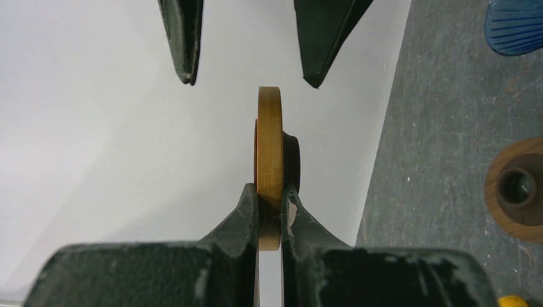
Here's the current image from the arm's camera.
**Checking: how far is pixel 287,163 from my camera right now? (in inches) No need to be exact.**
about 6 inches

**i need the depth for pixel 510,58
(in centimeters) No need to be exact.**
about 32 centimeters

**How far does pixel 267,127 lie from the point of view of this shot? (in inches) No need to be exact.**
about 5 inches

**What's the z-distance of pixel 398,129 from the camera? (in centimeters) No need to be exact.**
about 55 centimeters

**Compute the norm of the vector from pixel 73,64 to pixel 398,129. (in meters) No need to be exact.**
about 0.69 meters

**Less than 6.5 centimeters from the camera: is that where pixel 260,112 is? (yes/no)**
no

